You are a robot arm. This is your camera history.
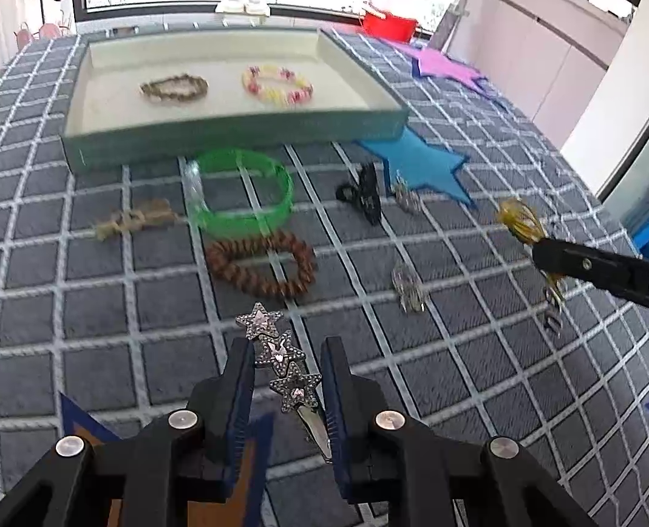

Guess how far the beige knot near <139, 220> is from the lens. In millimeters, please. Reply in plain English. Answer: From the lens, the beige knot near <139, 220> is about 212 mm away.
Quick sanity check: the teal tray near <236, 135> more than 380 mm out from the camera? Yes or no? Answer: No
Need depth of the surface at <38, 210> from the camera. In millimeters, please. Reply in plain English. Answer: In this image, the depth of the surface at <38, 210> is roughly 196 mm.
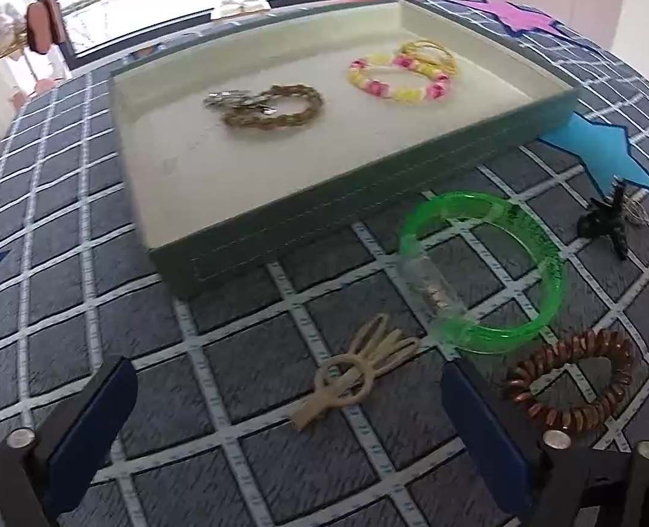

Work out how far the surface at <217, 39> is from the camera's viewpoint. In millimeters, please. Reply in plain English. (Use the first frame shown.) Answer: The camera is separated from the surface at <217, 39> by 362 mm.
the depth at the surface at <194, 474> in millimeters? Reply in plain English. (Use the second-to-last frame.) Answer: The surface at <194, 474> appears at a camera distance of 61 mm.
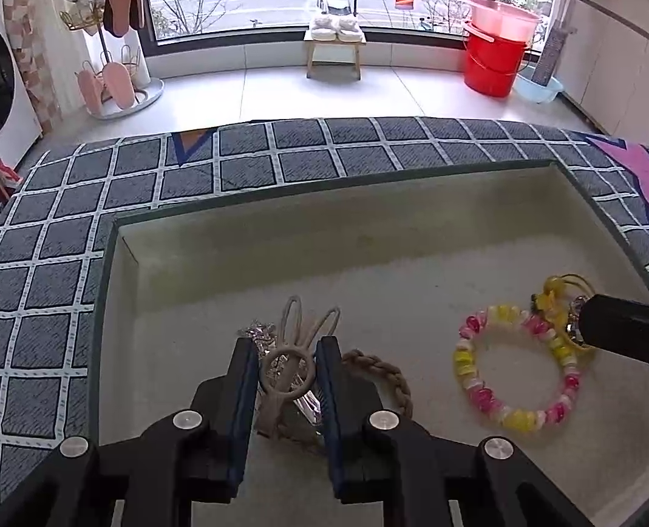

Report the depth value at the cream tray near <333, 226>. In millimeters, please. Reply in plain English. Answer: The cream tray near <333, 226> is at a depth of 201 mm.
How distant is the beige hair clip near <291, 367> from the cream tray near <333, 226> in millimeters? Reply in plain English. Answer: The distance separating the cream tray near <333, 226> and the beige hair clip near <291, 367> is roughly 93 mm.
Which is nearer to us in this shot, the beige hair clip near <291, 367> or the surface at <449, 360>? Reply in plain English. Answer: Of the beige hair clip near <291, 367> and the surface at <449, 360>, the lower depth value goes to the beige hair clip near <291, 367>.
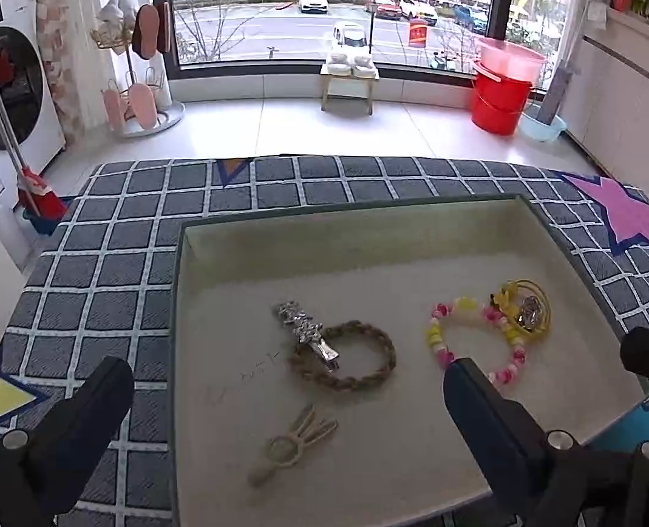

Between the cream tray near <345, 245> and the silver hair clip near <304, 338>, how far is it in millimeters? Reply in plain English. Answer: The distance of the silver hair clip near <304, 338> from the cream tray near <345, 245> is about 88 mm.
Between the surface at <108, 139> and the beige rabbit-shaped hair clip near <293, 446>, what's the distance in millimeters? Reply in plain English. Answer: Measured in 3D, the distance from the surface at <108, 139> to the beige rabbit-shaped hair clip near <293, 446> is 1755 mm.
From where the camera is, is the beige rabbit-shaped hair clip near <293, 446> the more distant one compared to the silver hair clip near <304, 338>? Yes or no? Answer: No
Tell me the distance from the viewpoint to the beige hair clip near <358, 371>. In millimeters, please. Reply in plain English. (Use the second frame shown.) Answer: By my estimate, the beige hair clip near <358, 371> is 129 mm from the camera.
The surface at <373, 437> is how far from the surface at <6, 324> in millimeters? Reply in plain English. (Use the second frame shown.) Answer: The Euclidean distance from the surface at <6, 324> to the surface at <373, 437> measures 183 mm.
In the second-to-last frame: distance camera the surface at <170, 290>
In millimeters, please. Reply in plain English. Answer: From the lens, the surface at <170, 290> is about 182 mm away.
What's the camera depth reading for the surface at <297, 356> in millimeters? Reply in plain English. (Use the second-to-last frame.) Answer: The estimated depth of the surface at <297, 356> from the camera is 132 mm.
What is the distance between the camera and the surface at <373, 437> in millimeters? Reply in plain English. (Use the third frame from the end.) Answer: The distance between the lens and the surface at <373, 437> is 116 mm.
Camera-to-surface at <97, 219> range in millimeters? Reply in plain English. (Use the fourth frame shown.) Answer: The surface at <97, 219> appears at a camera distance of 292 mm.
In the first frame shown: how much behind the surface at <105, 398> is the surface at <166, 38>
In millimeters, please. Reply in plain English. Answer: Along the depth axis, the surface at <166, 38> lies beyond the surface at <105, 398> by 190 mm.
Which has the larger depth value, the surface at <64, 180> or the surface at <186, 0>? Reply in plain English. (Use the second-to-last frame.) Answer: Depth comparison of the surface at <64, 180> and the surface at <186, 0>: the farther is the surface at <186, 0>.
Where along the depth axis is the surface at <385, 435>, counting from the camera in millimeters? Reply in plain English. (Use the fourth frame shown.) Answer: The range from the camera to the surface at <385, 435> is 188 mm.
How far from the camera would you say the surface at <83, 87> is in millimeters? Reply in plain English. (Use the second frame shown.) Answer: The surface at <83, 87> sits 290 mm from the camera.
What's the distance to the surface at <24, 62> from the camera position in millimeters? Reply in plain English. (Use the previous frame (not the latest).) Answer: By my estimate, the surface at <24, 62> is 1007 mm from the camera.
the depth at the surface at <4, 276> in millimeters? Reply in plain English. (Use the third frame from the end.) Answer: The camera is separated from the surface at <4, 276> by 157 mm.
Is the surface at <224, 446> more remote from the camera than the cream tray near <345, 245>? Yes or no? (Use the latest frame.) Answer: No
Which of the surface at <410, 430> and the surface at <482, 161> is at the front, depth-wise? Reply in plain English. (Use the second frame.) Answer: When the surface at <410, 430> and the surface at <482, 161> are compared by distance to the camera, the closer is the surface at <410, 430>.
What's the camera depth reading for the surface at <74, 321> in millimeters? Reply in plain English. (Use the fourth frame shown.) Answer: The depth of the surface at <74, 321> is 220 mm.
